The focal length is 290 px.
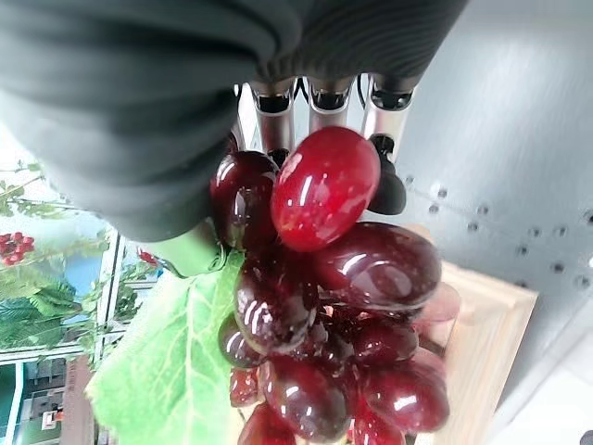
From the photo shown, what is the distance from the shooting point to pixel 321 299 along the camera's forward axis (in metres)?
0.096

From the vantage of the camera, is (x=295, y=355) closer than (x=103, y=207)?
No

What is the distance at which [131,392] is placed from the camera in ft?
0.374

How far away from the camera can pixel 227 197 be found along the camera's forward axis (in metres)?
0.095

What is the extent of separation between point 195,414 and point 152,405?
0.017 metres

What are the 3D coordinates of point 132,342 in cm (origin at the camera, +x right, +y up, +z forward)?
(-6.1, -4.2, 11.9)

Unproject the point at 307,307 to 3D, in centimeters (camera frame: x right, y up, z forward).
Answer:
(0.8, -2.1, 8.7)

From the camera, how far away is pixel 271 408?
10.0 centimetres

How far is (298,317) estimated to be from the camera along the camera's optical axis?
8.4 centimetres

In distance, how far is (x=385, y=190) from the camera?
0.351ft

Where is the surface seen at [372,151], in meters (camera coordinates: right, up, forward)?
(0.025, 0.024, 0.081)

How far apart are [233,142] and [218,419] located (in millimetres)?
111

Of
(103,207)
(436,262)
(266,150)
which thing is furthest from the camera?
(266,150)

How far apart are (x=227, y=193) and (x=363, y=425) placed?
0.312 ft

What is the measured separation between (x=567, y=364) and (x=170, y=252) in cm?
26.4

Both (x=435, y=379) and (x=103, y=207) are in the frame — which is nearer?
(x=103, y=207)

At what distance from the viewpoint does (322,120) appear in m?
0.133

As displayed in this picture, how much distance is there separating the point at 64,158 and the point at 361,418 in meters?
0.115

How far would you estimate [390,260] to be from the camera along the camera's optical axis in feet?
0.264

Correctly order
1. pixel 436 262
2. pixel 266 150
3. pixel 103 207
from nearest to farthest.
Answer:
pixel 103 207 → pixel 436 262 → pixel 266 150

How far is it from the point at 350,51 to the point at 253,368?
0.342ft

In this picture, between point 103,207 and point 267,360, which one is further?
point 267,360

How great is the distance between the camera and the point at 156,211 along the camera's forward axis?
68 millimetres
